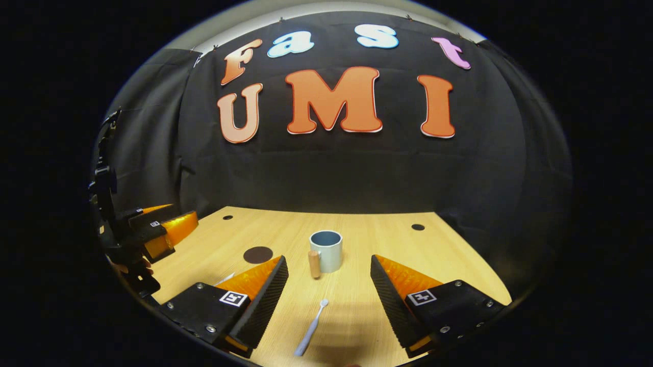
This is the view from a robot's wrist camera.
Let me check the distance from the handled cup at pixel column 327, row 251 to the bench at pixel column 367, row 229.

28.5 cm

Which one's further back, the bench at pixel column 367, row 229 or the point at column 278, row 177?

the point at column 278, row 177

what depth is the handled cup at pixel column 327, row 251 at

34.9 cm

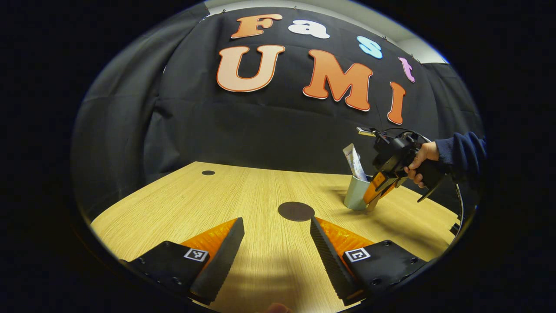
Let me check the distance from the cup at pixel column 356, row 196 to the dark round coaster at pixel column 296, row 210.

18.6 cm

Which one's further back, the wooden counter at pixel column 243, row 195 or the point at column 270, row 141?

the point at column 270, row 141

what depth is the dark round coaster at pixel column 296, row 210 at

35.3 cm

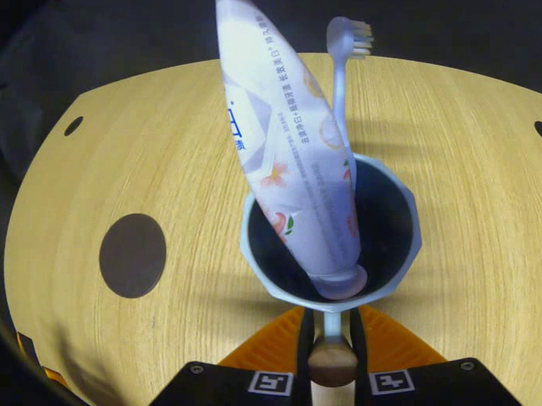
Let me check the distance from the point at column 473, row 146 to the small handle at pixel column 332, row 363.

28.0 cm

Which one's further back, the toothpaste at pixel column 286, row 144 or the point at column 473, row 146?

the point at column 473, row 146

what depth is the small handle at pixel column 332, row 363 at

7.9 cm

